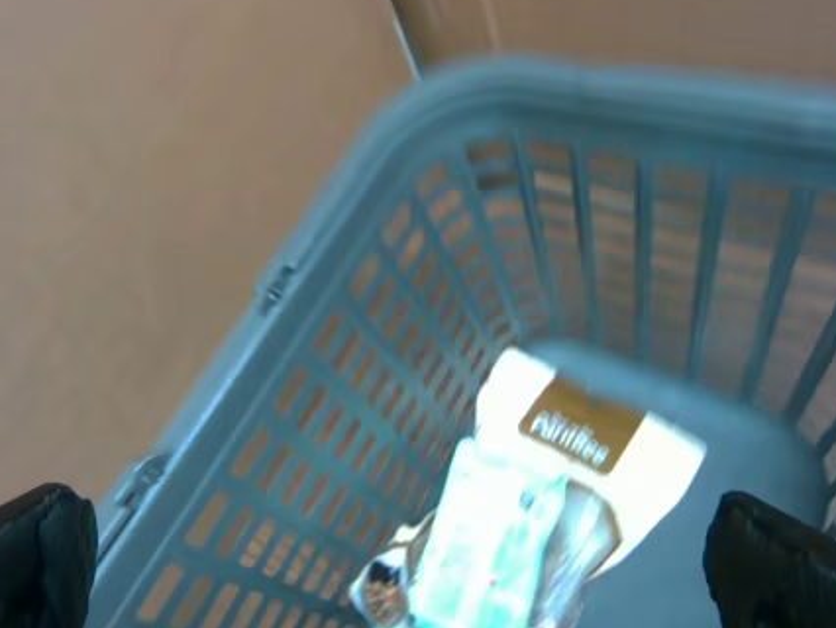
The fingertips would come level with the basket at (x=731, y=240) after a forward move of 21.5 cm.
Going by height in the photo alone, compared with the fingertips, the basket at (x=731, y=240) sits higher.
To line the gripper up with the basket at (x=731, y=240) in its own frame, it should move 16.2 cm to the right and 3.9 cm down.
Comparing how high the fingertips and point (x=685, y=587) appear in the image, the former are higher.
